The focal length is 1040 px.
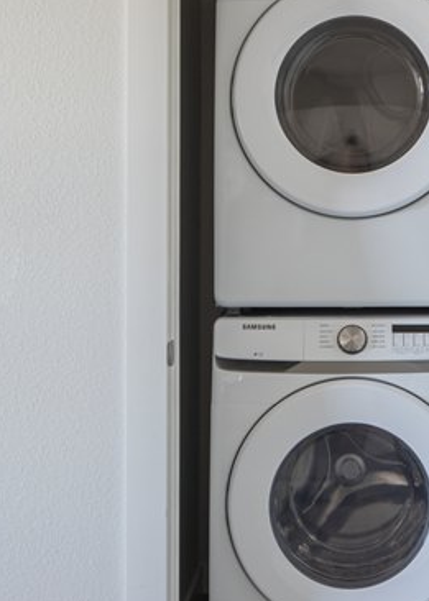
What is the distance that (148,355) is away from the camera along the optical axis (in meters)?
2.15

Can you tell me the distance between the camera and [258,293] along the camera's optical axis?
2.43 metres

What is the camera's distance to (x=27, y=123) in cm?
214

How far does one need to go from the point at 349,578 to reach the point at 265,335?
0.59 meters

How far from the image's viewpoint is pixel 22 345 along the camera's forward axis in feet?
7.16

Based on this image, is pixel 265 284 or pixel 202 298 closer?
pixel 265 284

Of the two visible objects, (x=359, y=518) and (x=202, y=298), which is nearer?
(x=359, y=518)

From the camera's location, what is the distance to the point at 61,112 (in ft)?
6.99

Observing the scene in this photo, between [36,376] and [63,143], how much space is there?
49 cm

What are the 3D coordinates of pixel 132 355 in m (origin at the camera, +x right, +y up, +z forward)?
(-0.17, -0.11, 2.15)

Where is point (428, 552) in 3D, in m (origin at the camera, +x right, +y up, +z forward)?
(0.48, -0.57, 2.42)

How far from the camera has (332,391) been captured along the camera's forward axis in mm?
2397

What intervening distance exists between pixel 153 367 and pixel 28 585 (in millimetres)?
526

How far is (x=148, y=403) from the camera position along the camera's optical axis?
217 centimetres

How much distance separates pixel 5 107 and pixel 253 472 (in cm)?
99

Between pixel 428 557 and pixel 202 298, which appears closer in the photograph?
pixel 428 557

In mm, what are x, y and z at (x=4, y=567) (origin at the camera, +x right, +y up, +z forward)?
(-437, -551, 2219)

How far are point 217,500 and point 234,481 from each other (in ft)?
0.20

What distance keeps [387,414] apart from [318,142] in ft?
2.10

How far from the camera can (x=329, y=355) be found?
2418 mm

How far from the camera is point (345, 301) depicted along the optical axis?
2.41 metres
